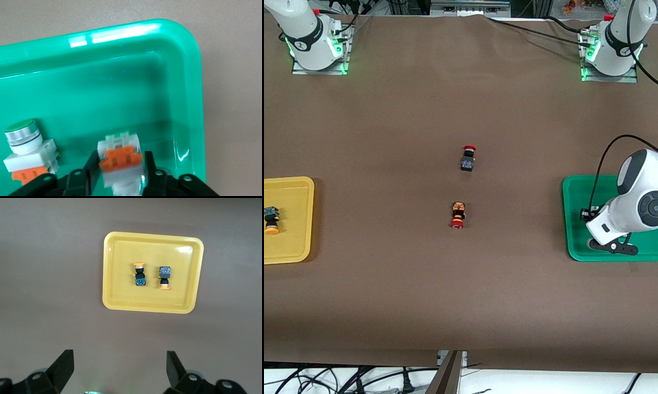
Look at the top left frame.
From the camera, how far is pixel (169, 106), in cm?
Its depth is about 17.2 centimeters.
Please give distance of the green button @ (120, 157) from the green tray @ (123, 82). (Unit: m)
That's roughly 0.074 meters.
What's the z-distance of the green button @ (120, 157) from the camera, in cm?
The green button @ (120, 157) sits about 12.9 centimeters away.
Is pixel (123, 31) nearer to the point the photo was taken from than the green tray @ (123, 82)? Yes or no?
yes
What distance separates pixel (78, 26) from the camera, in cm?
I'd say 14.7 centimeters.
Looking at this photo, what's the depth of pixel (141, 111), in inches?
Looks like 6.9 inches.
